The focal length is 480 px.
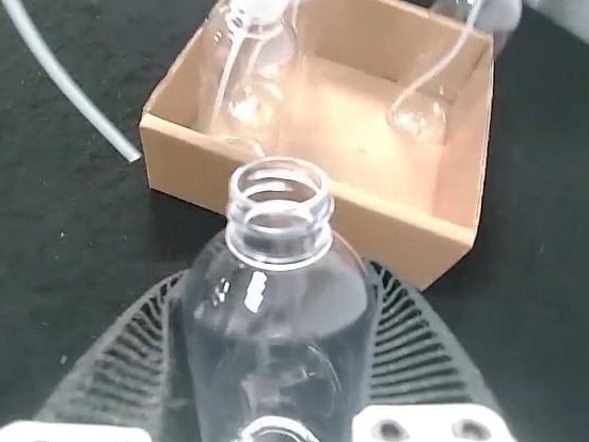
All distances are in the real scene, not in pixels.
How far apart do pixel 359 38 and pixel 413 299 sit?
9.46 inches

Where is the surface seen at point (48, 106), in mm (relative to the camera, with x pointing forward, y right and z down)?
(265, -138, -64)

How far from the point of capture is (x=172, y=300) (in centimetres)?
11.1

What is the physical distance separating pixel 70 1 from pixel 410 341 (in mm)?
320

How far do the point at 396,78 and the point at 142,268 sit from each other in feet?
0.67

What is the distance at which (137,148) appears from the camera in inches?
10.31

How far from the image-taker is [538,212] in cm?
29.0

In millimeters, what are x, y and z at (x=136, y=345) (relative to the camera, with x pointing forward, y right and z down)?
(97, -32, 25)

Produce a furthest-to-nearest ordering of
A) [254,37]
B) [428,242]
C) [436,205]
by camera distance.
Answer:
[436,205], [428,242], [254,37]

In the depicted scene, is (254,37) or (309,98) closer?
(254,37)

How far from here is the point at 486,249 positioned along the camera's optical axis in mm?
270

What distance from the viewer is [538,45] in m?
0.38

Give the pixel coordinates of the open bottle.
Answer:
(274, 293)

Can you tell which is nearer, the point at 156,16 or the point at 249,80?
the point at 249,80

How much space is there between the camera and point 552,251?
27.7 cm

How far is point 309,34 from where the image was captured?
0.32m

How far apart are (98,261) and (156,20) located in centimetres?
17.7

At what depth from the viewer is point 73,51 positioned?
289 millimetres
